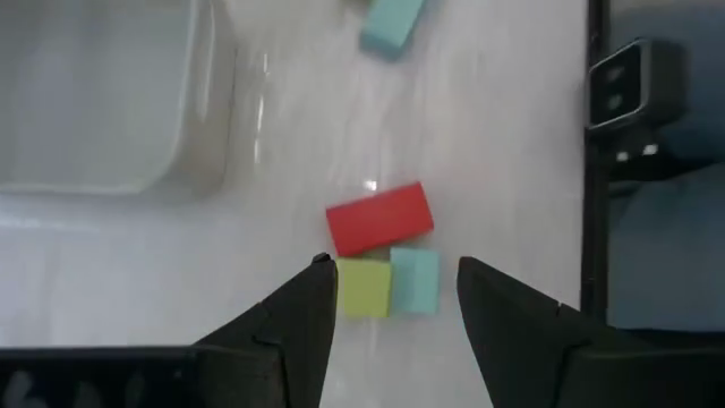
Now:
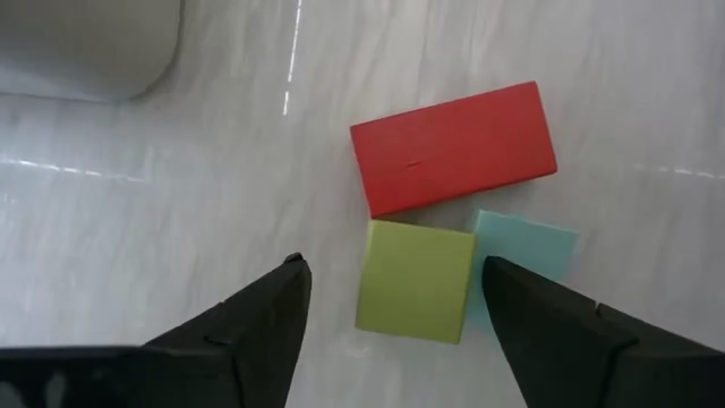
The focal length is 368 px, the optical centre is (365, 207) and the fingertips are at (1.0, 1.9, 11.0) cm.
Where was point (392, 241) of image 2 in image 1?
[349, 268]
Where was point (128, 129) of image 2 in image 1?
[200, 212]
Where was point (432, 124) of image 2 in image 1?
[368, 206]
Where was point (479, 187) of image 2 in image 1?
[394, 238]
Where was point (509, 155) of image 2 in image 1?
[408, 221]
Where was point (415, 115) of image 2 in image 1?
[359, 201]
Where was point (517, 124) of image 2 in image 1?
[411, 205]
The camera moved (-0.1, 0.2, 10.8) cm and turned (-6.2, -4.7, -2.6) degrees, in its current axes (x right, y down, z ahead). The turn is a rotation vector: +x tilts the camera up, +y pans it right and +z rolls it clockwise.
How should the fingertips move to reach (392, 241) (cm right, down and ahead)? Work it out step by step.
Match in image 1: (349, 268)
Lens distortion: small, but the point shifts too little to triangulate reliably
Depth ≈ 10.1 cm
Right of the camera = (x − centre x) × depth / focal length = (392 − 365) × 10.1 / 368 = 0.7 cm
Down from the camera = (y − centre y) × depth / focal length = (241 − 207) × 10.1 / 368 = 0.9 cm
From the fingertips = (right, down, depth) − fingertips = (0.7, 0.9, 10.1) − (1.0, 1.9, 11.0) = (-0.3, -1.0, -0.9) cm
Between the fingers? maybe
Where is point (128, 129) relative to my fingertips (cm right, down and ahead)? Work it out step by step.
Match in image 1: (200, 212)
Lens distortion: small
Corrected for the turn = (200, 212) rotated by (6.2, 4.7, 2.6) degrees = (235, 166)
Parallax in x = 235 − 128 = 107 px
Pixels from centre = 235 − 365 = -130 px
Depth = (focal length × move right − pixels from centre × move ahead) / parallax = (368 × (-0.1) − (-130) × 10.8) / 107 = (-36.8 − (-1404)) / 107 = 1367.2 / 107 = 12.8 cm
Right of the camera = (x − centre x) × depth / focal length = (128 − 365) × 12.8 / 368 = -8.2 cm
Down from the camera = (y − centre y) × depth / focal length = (129 − 207) × 12.8 / 368 = -2.7 cm
From the fingertips = (right, down, depth) − fingertips = (-8.2, -2.7, 12.8) − (1.0, 1.9, 11.0) = (-9.2, -4.6, 1.8) cm
Between the fingers? no
